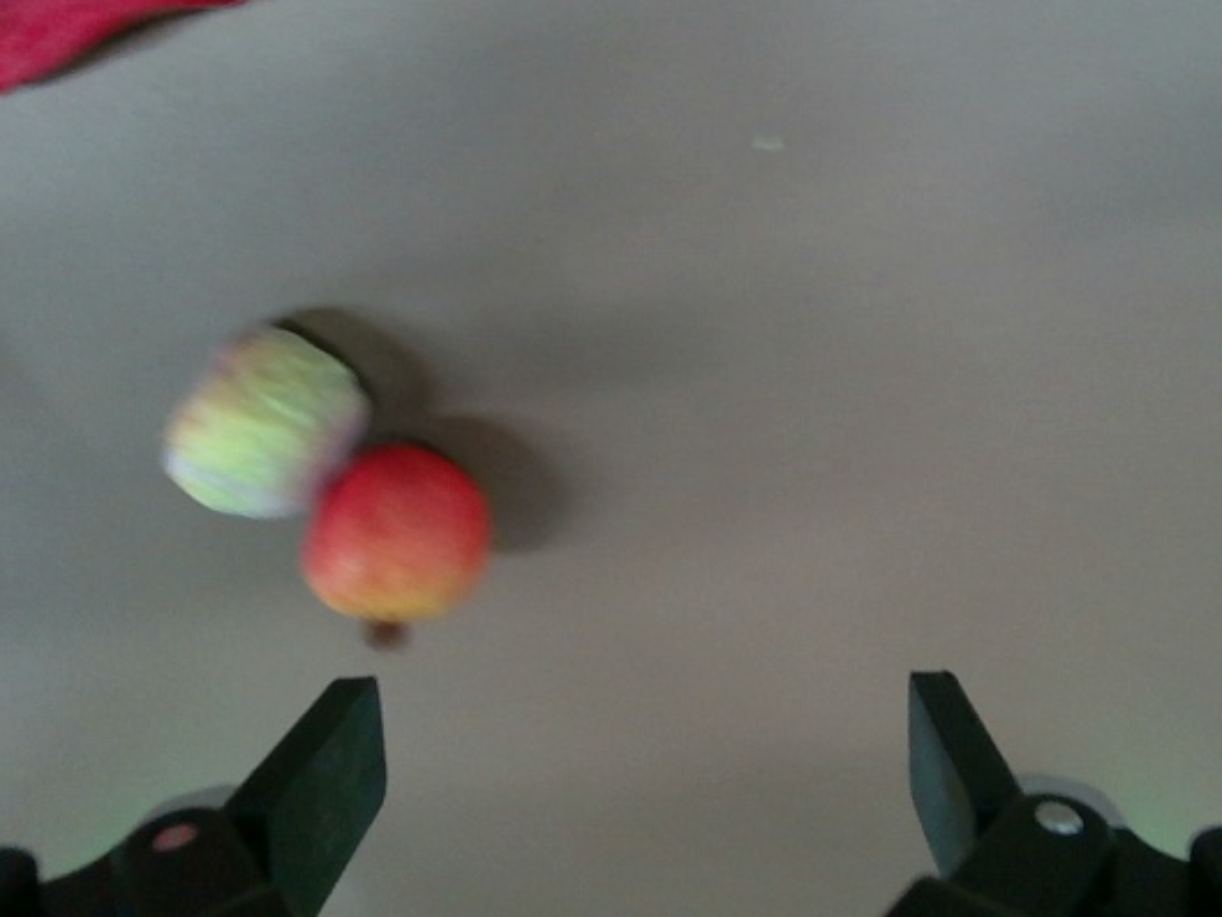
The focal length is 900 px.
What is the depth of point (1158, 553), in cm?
40.6
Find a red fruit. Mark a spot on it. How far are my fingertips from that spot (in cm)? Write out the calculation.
Where the fingertips would meet: pixel (646, 691), depth ~ 16.4 cm
Red fruit: pixel (393, 557), depth ~ 36.1 cm
Forward = object depth - fingertip depth = 36.1 - 16.4 = 19.7 cm
Right of the fingertips ~ -11.5 cm
Down from the fingertips ~ 1.8 cm
Straight-line distance = sqrt(forward**2 + right**2 + down**2) = sqrt(19.7**2 + (-11.5)**2 + 1.8**2) = 22.9 cm
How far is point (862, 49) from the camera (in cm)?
31.7
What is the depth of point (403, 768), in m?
0.517
